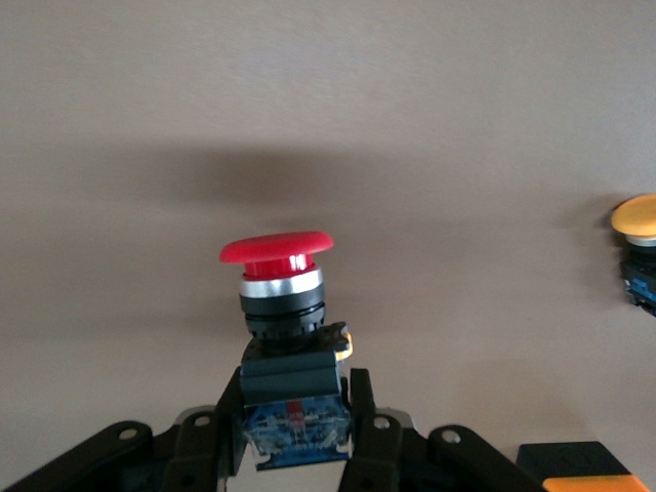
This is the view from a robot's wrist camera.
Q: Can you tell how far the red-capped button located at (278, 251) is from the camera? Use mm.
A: 132mm
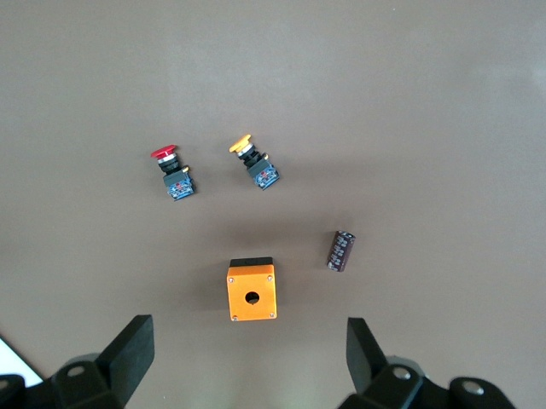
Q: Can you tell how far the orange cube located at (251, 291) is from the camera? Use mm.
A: 501mm
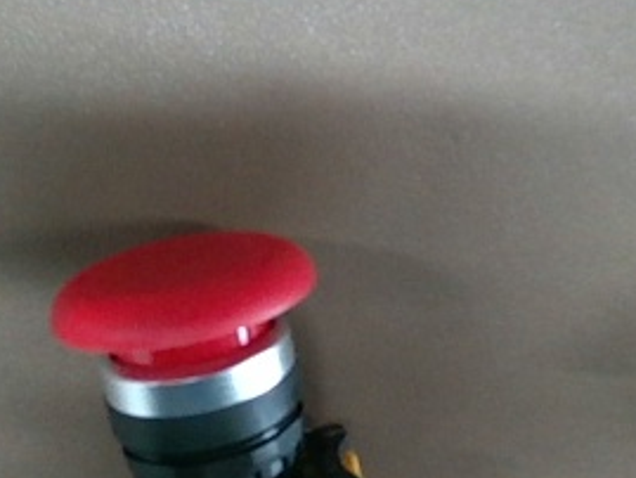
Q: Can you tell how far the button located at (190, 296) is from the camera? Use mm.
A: 127mm
